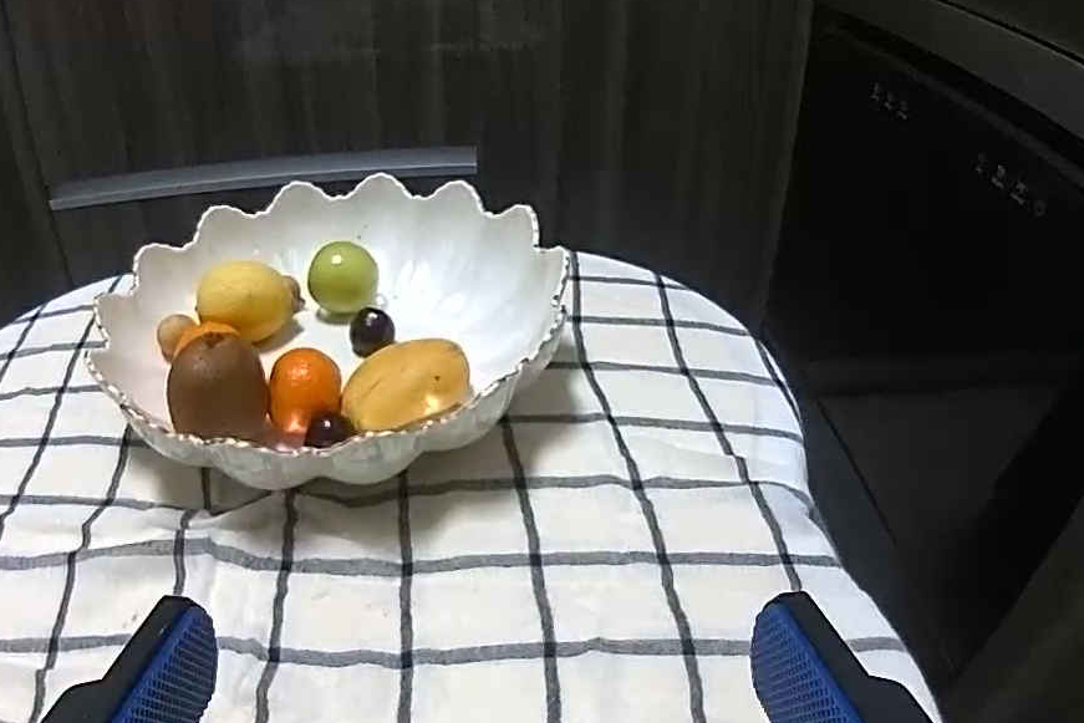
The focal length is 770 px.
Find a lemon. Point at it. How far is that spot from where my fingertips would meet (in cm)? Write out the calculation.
Where the fingertips would meet: at (488, 600), depth ≈ 12.9 cm
Lemon: at (242, 296), depth ≈ 45.8 cm
Ahead = object depth - fingertip depth = 45.8 - 12.9 = 32.9 cm
Right of the fingertips ≈ -15.0 cm
Down from the fingertips ≈ -9.4 cm
Straight-line distance = sqrt(ahead^2 + right^2 + down^2) = sqrt(32.9^2 + (-15.0)^2 + (-9.4)^2) = 37.4 cm
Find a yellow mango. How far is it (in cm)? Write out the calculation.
Pixel: (406, 383)
Edge pixels: (343, 404), (469, 365)
Size in the image = sqrt((469 - 343)^2 + (404 - 365)^2) = 132 px
True size ≈ 7.2 cm
Distance from the camera = focal length * true size / size in the image = 770 * 7.2 / 132 = 42.0 cm
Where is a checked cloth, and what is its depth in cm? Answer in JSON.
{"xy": [472, 655], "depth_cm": 31.8}
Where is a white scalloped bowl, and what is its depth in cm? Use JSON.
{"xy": [459, 263], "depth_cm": 51.9}
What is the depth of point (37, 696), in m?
0.287
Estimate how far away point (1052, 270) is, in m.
0.443
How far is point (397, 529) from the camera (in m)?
0.377
